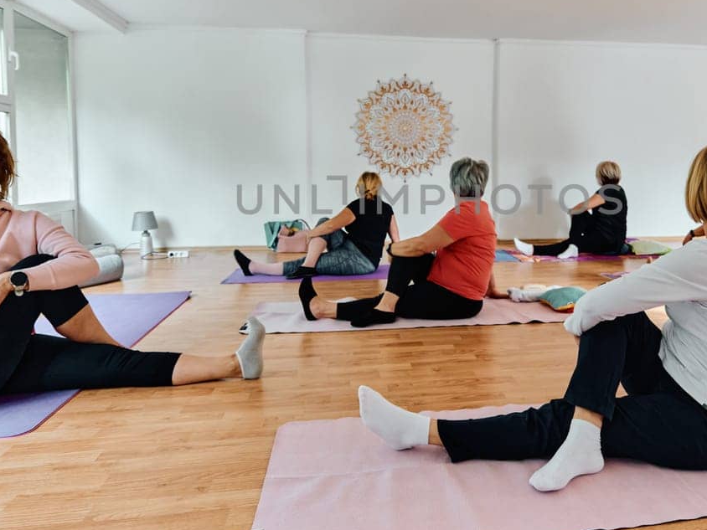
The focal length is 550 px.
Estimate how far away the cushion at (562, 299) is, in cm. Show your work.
Edges: (538, 298), (586, 291)
Actual size: about 30.4 cm
Size in the image = sqrt((586 - 538)^2 + (298 - 291)^2) = 49 px
Depth = focal length * actual size / size in the image = 550 * 30.4 / 49 = 341.2 cm
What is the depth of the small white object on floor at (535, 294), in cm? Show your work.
Edges: (507, 289), (560, 295)
Actual size: about 35.4 cm
Size in the image = sqrt((560 - 507)^2 + (295 - 289)^2) = 53 px
Depth = focal length * actual size / size in the image = 550 * 35.4 / 53 = 367.4 cm
